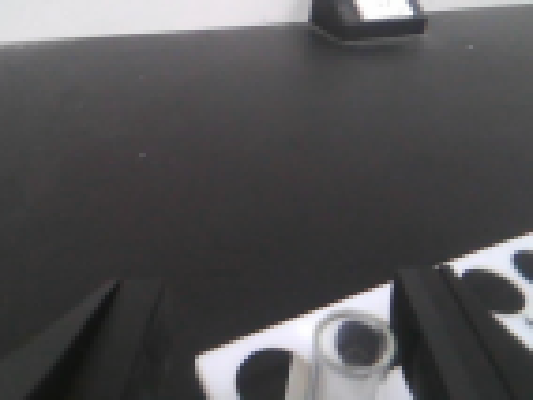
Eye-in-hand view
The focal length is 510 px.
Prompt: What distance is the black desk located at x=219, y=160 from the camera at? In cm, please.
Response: 42.2 cm

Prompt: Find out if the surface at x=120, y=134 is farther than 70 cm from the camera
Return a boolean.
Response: false

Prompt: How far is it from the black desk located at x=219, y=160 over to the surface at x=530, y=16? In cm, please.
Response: 71.3 cm

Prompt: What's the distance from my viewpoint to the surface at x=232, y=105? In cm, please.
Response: 50.4 cm

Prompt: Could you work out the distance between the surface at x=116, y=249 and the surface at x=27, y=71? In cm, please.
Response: 29.3 cm

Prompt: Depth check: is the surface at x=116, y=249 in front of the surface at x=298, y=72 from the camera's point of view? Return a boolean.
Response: true

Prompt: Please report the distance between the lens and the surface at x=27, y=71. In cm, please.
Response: 52.5 cm

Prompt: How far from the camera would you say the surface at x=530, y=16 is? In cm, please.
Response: 85.8 cm

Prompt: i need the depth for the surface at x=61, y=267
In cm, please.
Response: 31.1 cm

